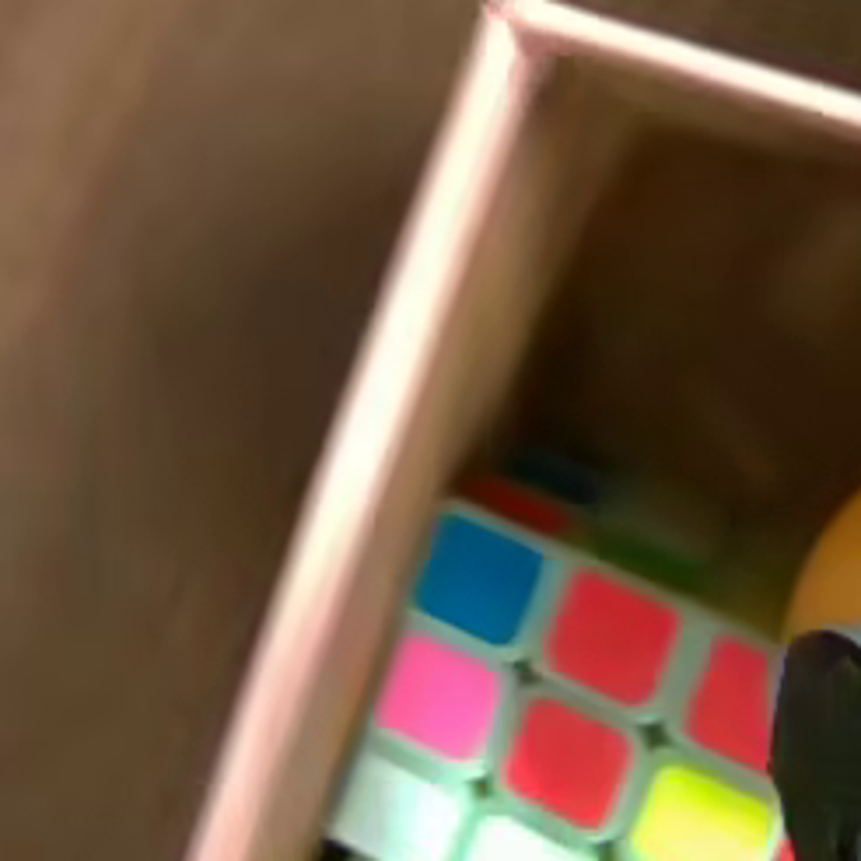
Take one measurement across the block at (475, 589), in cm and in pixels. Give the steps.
Physical span ≈ 1.5 cm
Endpoints: (461, 631), (497, 529)
Span in the image = √((497 - 461)² + (631 - 529)²) = 108 px
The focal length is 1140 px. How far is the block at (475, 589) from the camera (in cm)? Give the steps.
Depth = focal length × physical span / span in the image = 1140 × 1.5 / 108 = 15.8 cm
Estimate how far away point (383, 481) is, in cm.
12.0
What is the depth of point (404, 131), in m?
0.219
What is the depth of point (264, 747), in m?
0.124
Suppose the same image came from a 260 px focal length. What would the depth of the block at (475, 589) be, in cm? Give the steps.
Depth = focal length × physical span / span in the image = 260 × 1.5 / 108 = 3.6 cm
